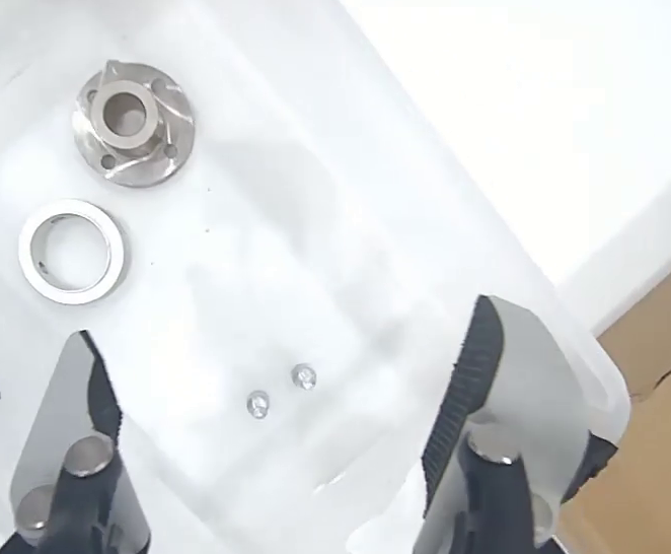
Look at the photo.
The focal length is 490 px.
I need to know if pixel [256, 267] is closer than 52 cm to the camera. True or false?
True
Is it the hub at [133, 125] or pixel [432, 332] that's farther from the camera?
Pixel [432, 332]
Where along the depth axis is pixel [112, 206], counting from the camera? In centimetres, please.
24.3 cm
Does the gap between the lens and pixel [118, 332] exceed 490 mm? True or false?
False
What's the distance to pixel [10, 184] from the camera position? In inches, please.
9.1 in
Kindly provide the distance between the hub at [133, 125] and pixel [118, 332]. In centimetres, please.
10.5 cm
